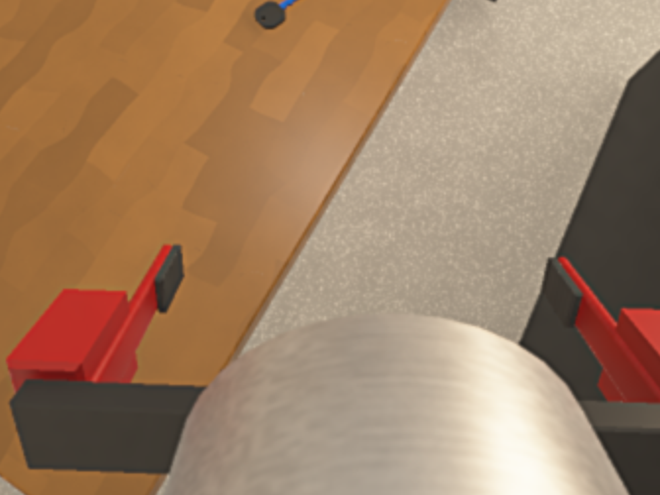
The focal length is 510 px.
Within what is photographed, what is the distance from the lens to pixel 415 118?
1093 millimetres

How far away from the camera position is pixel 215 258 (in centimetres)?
36.3

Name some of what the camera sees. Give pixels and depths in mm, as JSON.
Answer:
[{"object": "key", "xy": [275, 10], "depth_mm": 407}]

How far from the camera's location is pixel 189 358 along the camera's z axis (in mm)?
348

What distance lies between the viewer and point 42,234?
1.192ft

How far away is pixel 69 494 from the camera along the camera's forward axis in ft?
1.079
